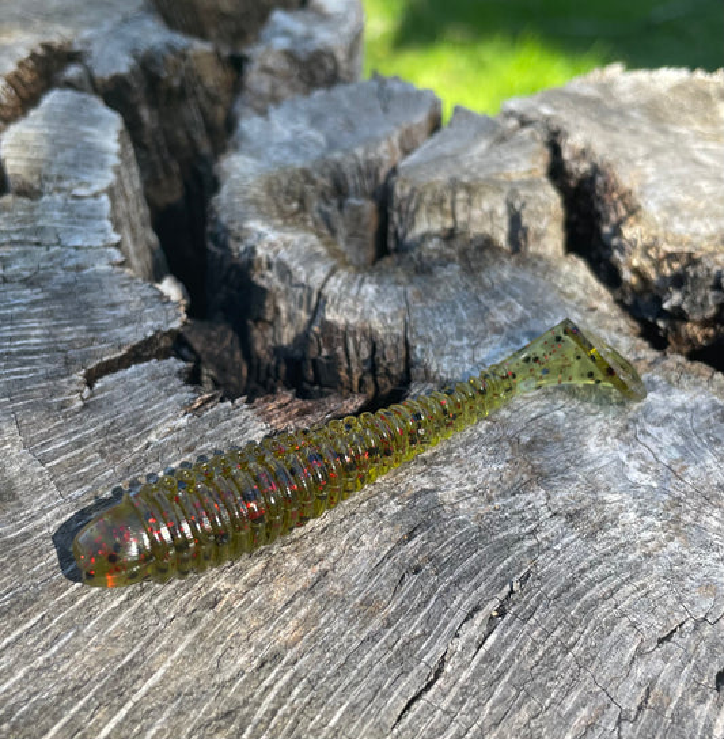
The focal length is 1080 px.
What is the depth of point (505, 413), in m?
0.182
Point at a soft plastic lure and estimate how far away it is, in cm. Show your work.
Position in the image: (314, 466)
Endpoints: (78, 564), (611, 348)
Size in pixels = sqrt((611 - 78)**2 + (564 - 348)**2) = 575 px
Physical size ~ 8.6 cm
Depth = focal length * physical size / size in pixels = 1080 * 8.6 / 575 = 16.2 cm
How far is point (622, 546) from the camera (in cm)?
16.1
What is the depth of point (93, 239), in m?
0.201
